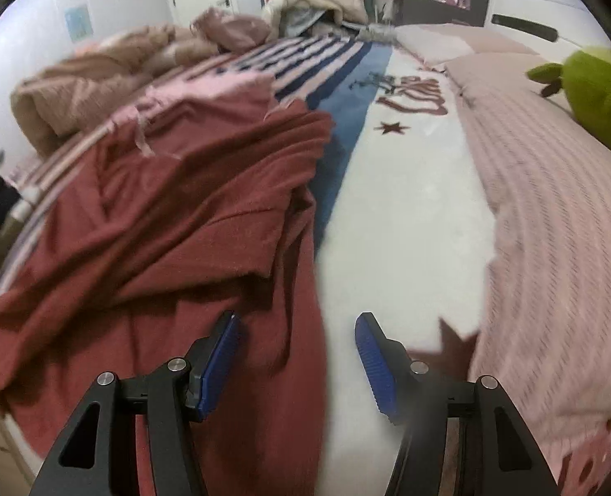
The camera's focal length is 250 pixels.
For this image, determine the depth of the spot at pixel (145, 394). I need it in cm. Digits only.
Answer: 5.8
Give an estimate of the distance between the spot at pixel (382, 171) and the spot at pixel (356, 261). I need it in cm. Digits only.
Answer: 9.7
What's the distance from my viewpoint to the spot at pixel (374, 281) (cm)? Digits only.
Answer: 14.0
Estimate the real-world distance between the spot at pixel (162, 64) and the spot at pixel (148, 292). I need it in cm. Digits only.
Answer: 100.6
